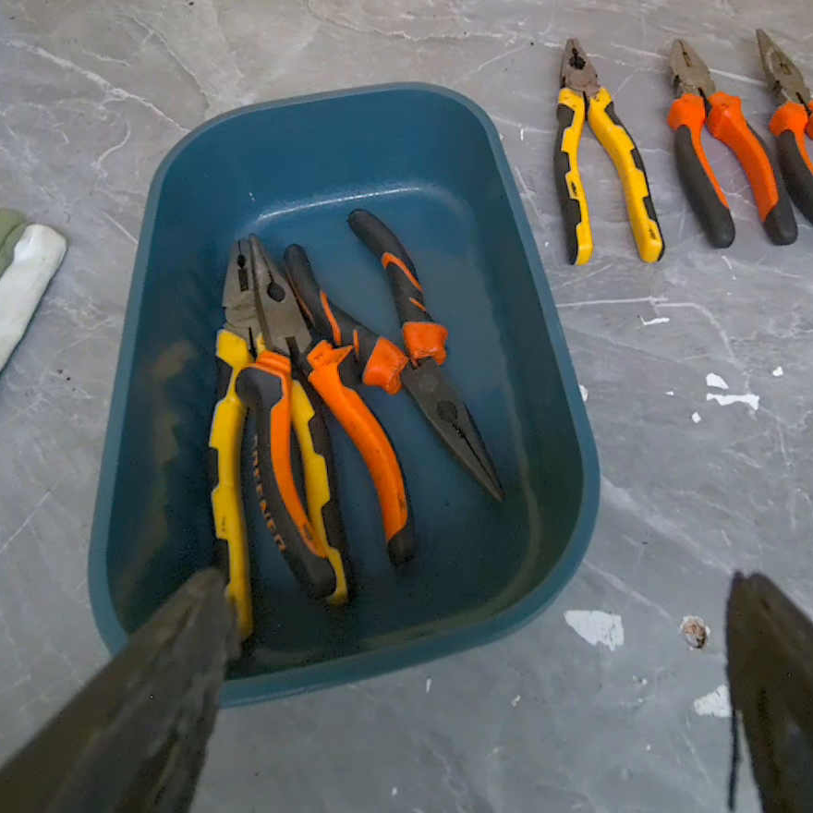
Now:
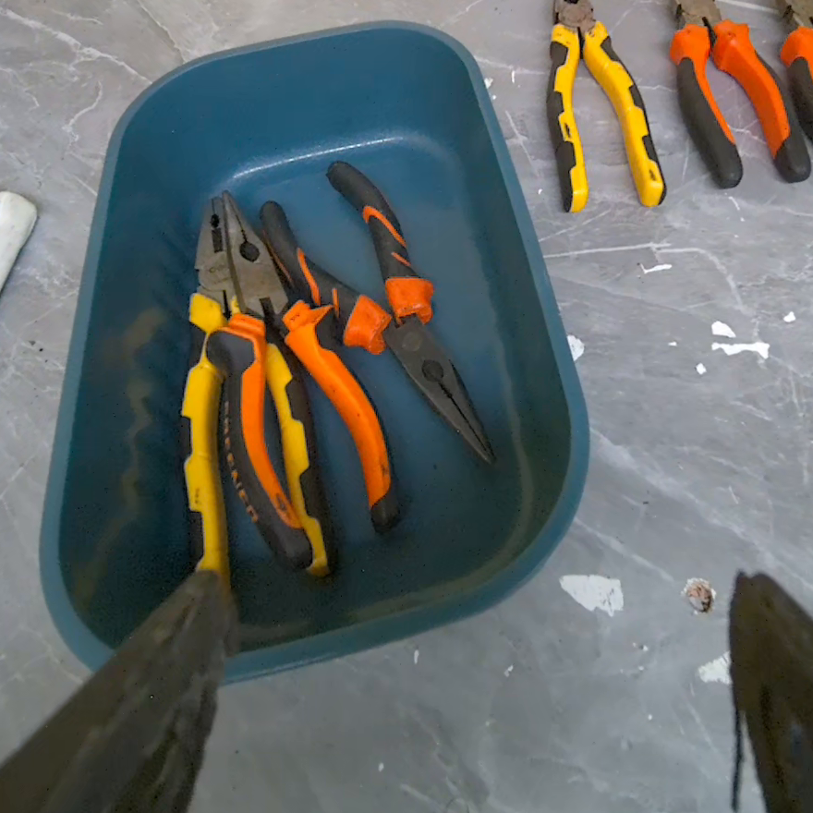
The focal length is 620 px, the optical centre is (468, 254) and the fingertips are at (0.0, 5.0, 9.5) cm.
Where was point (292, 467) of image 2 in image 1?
[315, 499]
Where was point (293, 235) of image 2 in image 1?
[315, 277]
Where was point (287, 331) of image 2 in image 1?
[311, 369]
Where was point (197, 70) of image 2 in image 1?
[233, 120]
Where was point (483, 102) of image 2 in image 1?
[499, 159]
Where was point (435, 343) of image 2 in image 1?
[450, 385]
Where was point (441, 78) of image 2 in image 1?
[457, 136]
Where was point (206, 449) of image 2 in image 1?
[232, 479]
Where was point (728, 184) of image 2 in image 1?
[721, 244]
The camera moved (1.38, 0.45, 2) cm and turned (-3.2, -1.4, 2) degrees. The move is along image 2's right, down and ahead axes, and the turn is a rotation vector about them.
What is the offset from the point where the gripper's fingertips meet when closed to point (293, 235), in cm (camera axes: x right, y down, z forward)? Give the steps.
Same point in image 1: (315, 277)
Lens distortion: small
Corrected for the turn = (315, 277) rotated by (3.2, 1.4, -2) degrees = (331, 247)
Disparity in x = 331 - 293 = 38 px
Pixels from centre = 331 - 468 = -137 px
Depth = (focal length * move right - pixels from centre * move ahead) / disparity = (620 * 1.38 - (-137) * 2) / 38 = (855.6 - (-274)) / 38 = 1129.6 / 38 = 29.7 cm
Right of the camera = (x - centre x) * depth / focal length = (293 - 468) * 29.7 / 620 = -8.4 cm
Down from the camera = (y - centre y) * depth / focal length = (235 - 254) * 29.7 / 620 = -0.9 cm
Offset = (right, down, depth) - fingertips = (-8.4, -0.9, 29.7) - (0.0, 5.0, 9.5) = (-8.4, -5.9, 20.2) cm
Between the fingers? no
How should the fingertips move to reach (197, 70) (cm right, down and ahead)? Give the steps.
Same point in image 1: (233, 120)
Lens distortion: small
Corrected for the turn = (233, 120) rotated by (3.2, 1.4, -2) degrees = (242, 93)
Disparity in x = 242 - 197 = 45 px
Pixels from centre = 242 - 468 = -226 px
Depth = (focal length * move right - pixels from centre * move ahead) / disparity = (620 * 1.38 - (-226) * 2) / 45 = (855.6 - (-452)) / 45 = 1307.6 / 45 = 29.1 cm
Right of the camera ≈ -12.8 cm
Down from the camera ≈ -8.1 cm
Offset = (right, down, depth) - fingertips = (-12.8, -8.1, 29.1) - (0.0, 5.0, 9.5) = (-12.8, -13.1, 19.6) cm
Between the fingers? no
